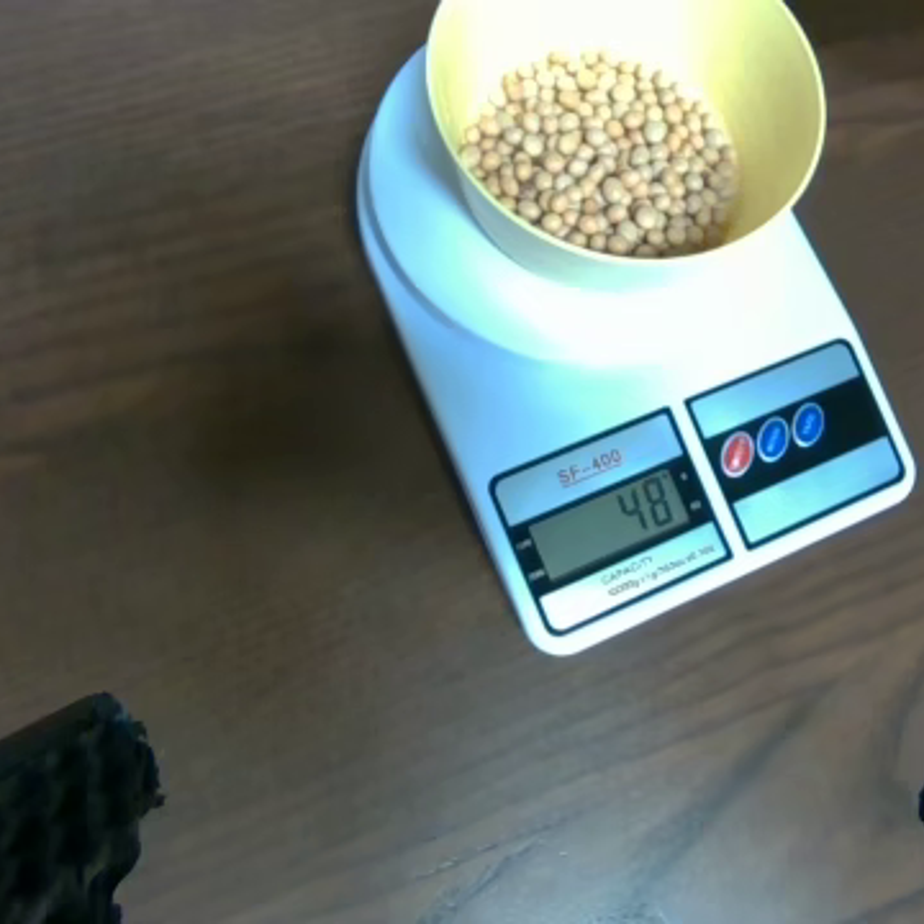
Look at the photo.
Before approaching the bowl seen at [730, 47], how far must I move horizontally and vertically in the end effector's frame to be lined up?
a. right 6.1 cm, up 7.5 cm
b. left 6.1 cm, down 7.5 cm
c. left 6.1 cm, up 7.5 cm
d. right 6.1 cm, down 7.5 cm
a.
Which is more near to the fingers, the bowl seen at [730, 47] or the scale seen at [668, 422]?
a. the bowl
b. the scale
b.
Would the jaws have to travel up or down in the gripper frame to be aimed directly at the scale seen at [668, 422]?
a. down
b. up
a.
